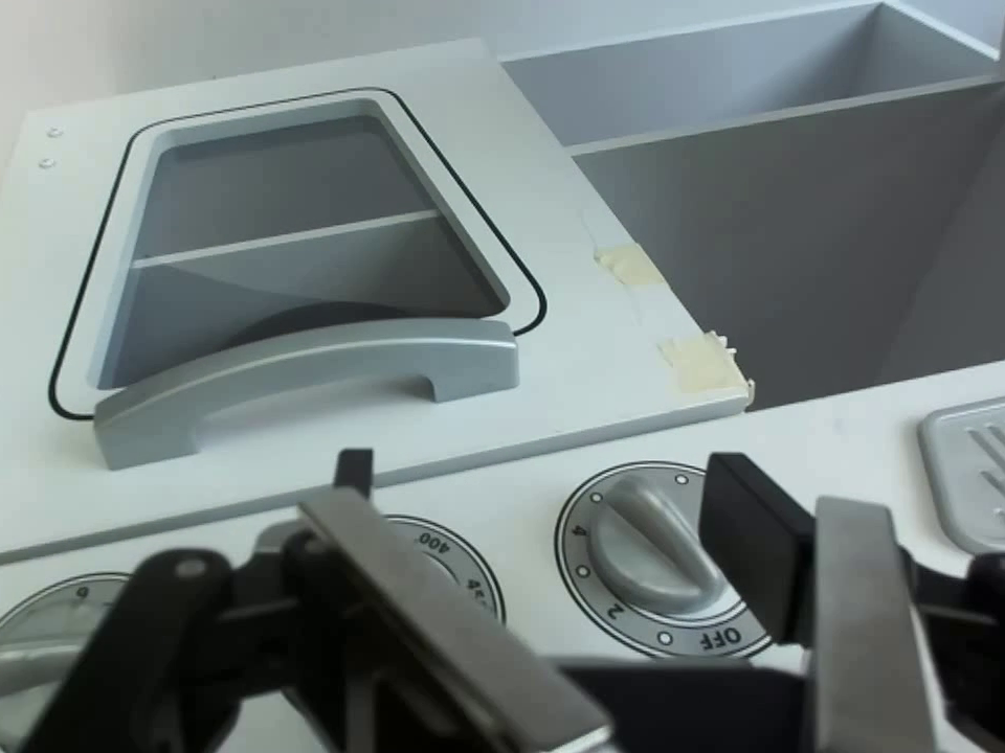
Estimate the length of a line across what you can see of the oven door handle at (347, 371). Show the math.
Real size ≈ 12.1 cm
Endpoints: (93, 424), (514, 337)
Apparent size = √((514 − 93)² + (424 − 337)²) = 430 px
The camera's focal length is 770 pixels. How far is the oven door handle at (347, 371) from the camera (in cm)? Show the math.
Depth = focal length × real size / apparent size = 770 × 12.1 / 430 = 21.7 cm
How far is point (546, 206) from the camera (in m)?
0.300
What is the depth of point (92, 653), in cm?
8.8
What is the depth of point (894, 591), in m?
0.100
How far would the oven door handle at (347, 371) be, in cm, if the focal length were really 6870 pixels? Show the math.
Depth = focal length × real size / apparent size = 6870 × 12.1 / 430 = 193.3 cm
